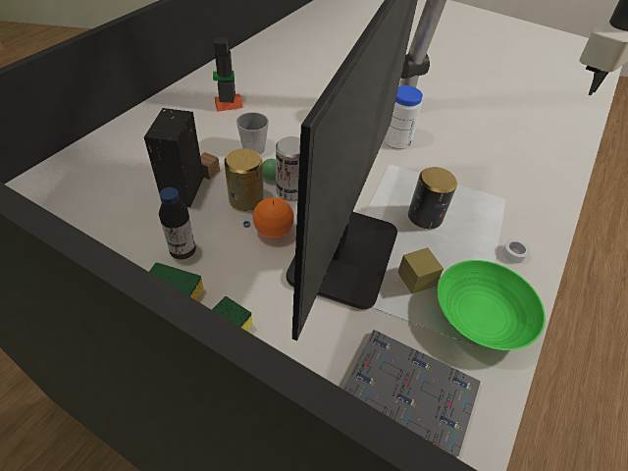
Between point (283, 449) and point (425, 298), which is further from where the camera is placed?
point (425, 298)

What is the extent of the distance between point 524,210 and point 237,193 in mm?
618

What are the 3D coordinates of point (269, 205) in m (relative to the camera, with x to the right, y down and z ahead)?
(-0.084, -0.056, 0.839)

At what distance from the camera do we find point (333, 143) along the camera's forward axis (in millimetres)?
437

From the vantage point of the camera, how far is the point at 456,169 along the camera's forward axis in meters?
1.059

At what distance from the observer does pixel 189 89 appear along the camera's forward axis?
1.219m

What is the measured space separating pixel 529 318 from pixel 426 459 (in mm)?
628

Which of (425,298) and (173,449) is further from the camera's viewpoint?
(425,298)

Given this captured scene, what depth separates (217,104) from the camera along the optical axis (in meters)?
1.142

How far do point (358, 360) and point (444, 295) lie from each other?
0.648 ft

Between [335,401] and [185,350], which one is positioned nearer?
[335,401]

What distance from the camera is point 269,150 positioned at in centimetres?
106.4

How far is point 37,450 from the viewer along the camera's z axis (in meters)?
1.293

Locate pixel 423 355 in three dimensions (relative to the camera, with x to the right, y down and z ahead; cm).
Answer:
(17.6, 19.3, 72.0)

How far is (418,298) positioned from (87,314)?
579 mm

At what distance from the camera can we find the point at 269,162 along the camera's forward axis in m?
0.961

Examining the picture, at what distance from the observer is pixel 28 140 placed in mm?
944
